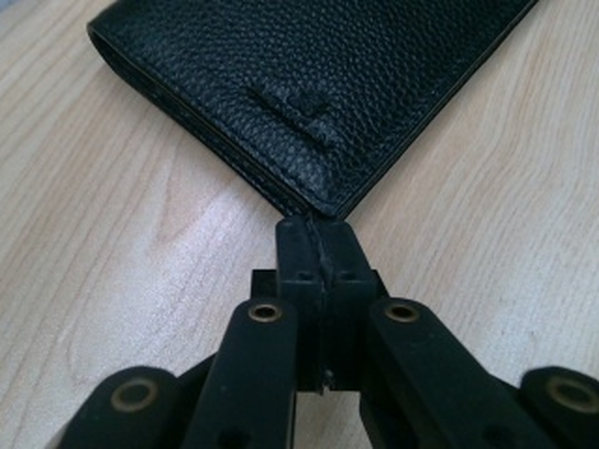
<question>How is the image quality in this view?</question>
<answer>The image is slightly soft and grainy, but the main things are clear enough to make out.</answer>
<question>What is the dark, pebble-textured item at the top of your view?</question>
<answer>It looks like a black leather wallet or a similar folded leather case.</answer>
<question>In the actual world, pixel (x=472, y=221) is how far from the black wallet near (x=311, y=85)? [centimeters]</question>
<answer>6.2 cm</answer>
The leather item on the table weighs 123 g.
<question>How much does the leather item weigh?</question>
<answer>123 g</answer>
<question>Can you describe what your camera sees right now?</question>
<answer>A black, pebbled leather wallet or similar folded item lies on a pale wood-grain surface. My black gripper reaches up from the bottom of the view, with its jaws closed at the corner of the item.</answer>
